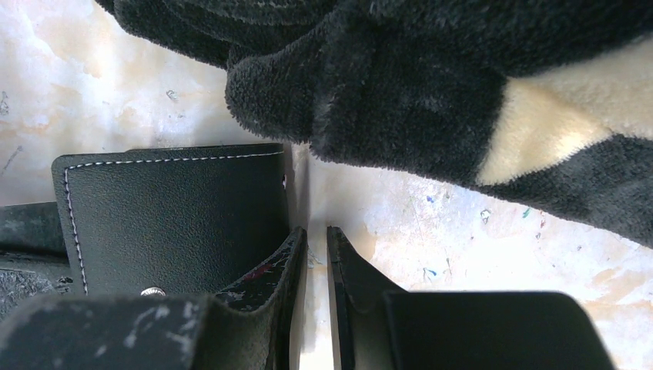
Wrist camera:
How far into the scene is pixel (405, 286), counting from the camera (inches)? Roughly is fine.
6 in.

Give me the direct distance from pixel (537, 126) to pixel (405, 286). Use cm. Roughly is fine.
10 cm.

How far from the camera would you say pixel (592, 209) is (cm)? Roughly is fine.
10 cm.

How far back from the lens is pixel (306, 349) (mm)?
163 mm.

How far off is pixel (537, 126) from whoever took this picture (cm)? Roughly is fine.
8 cm.

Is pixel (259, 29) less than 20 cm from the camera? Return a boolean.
True

